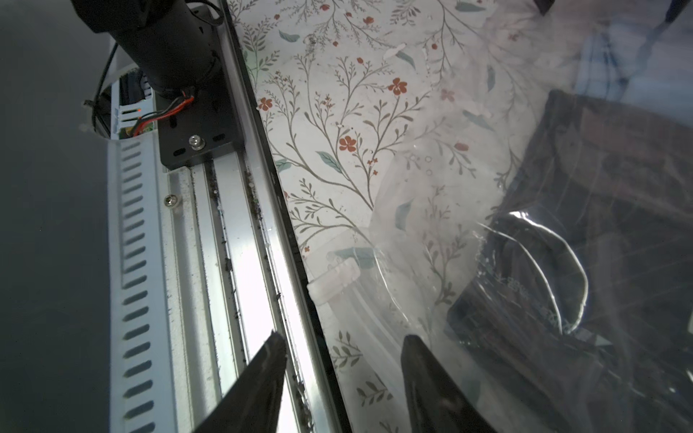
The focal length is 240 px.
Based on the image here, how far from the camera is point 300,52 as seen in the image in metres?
0.26

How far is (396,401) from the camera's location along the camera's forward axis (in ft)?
0.48

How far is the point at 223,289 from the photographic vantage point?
177mm

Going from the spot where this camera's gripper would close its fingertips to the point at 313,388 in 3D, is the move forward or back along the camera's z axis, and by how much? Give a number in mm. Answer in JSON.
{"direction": "forward", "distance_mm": 56}

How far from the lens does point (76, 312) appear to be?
0.18 meters

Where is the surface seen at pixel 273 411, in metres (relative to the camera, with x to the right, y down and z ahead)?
(-0.024, 0.062, 0.081)

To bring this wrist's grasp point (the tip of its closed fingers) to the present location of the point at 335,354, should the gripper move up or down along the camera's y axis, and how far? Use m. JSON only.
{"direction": "down", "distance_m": 0.035}

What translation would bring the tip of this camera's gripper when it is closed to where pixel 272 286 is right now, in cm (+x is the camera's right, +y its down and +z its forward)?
(-5.2, 0.0, 8.1)

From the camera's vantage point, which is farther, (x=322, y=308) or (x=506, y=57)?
(x=506, y=57)

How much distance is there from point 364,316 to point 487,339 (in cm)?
7.8

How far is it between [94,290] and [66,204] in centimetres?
8.6

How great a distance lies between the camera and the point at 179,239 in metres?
0.19

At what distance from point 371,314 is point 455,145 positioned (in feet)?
0.48

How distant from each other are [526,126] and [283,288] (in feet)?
0.78

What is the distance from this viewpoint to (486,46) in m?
0.25

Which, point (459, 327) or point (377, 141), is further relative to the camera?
point (377, 141)

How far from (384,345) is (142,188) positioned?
0.759 feet

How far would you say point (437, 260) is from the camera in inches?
6.86

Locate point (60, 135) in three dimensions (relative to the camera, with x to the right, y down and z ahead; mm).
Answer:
(-282, -70, 240)

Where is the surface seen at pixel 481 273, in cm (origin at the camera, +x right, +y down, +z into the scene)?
(9.4, 3.9, 16.5)

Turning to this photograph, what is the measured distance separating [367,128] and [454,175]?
84 mm

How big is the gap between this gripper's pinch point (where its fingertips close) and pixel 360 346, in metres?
0.07

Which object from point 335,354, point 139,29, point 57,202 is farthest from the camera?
point 57,202

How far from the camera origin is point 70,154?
23.1 centimetres

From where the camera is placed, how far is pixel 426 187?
195mm

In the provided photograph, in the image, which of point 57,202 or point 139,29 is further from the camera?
point 57,202

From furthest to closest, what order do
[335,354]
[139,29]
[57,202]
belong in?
1. [57,202]
2. [139,29]
3. [335,354]
